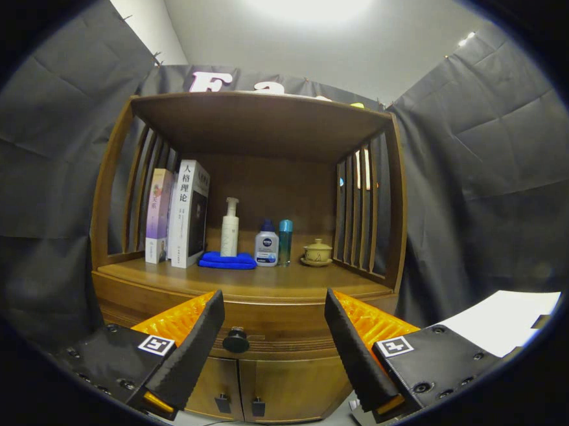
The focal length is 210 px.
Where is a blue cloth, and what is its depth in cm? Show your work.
Position in the image: (242, 263)
Opposite edges: (200, 259), (255, 261)
Size in pixels = √((255 - 200)² + (261 - 259)²) = 55 px
Actual size ≈ 12.8 cm
Depth = focal length × actual size / size in pixels = 210 × 12.8 / 55 = 48.9 cm
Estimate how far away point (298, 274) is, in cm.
45.3
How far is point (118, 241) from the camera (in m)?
0.699
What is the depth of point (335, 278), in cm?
42.3
